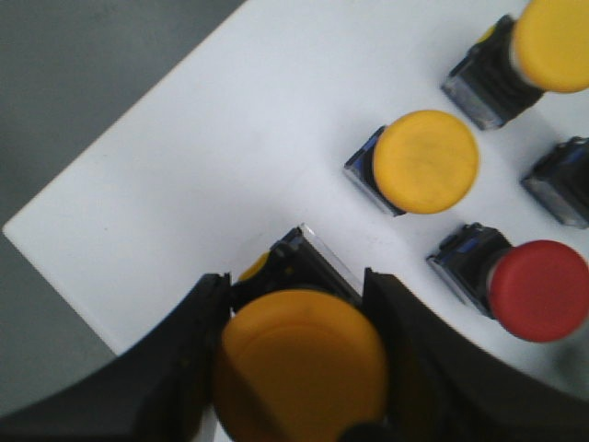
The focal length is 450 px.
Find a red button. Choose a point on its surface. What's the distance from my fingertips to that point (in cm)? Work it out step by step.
Where the fingertips would meet: pixel (293, 331), depth ≈ 11.6 cm
Red button: pixel (538, 289), depth ≈ 16.6 cm
Forward = object depth - fingertip depth = 16.6 - 11.6 = 5.0 cm
Right of the fingertips ≈ 8.9 cm
Down from the fingertips ≈ -0.1 cm
Total distance = √(forward² + right² + down²) = √(5.0² + 8.9² + (-0.1)²) = 10.2 cm
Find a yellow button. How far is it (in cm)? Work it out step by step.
Position in the image: (426, 154)
Edges: (373, 162), (478, 162)
Apparent span = 478 - 373 = 105 px
Physical span ≈ 3.8 cm
Distance = focal length × physical span / apparent span = 450 × 3.8 / 105 = 16.3 cm
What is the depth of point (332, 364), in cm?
9.0
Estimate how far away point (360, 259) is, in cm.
24.0
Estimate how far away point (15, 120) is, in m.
1.022
